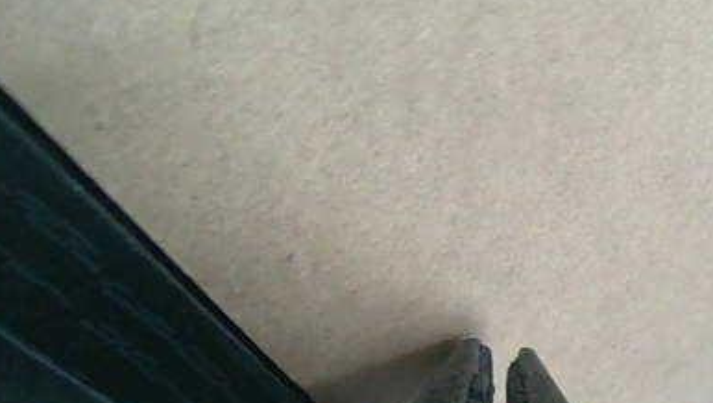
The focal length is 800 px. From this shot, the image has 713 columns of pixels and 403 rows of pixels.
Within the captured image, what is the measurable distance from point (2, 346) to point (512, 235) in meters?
0.086

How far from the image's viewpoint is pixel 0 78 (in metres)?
0.084

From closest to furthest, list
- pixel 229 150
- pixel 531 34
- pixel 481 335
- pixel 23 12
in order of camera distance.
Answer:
pixel 23 12
pixel 229 150
pixel 531 34
pixel 481 335

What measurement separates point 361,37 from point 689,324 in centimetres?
18.6

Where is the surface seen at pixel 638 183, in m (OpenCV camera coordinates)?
(0.062, -0.004, 0.170)

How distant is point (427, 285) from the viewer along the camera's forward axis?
0.140 metres

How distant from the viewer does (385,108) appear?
113mm

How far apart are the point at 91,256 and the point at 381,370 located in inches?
2.45

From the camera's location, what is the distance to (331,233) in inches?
4.71

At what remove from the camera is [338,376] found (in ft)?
0.454

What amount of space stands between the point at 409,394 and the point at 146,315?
63 mm

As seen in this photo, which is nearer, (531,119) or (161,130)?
(161,130)

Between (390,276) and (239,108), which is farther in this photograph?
(390,276)

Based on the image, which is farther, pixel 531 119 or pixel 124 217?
pixel 531 119

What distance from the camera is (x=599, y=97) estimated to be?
0.143m

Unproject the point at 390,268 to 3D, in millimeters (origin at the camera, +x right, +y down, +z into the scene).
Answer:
(6, 11, 132)

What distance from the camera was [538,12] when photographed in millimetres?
121

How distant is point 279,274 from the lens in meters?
0.118

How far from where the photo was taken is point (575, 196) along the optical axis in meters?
0.156

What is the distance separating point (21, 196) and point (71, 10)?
21 millimetres

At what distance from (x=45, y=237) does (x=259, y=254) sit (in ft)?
0.091

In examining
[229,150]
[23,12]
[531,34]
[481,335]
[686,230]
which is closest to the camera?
[23,12]

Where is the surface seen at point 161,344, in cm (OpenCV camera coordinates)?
(-2.6, 2.0, 11.3)
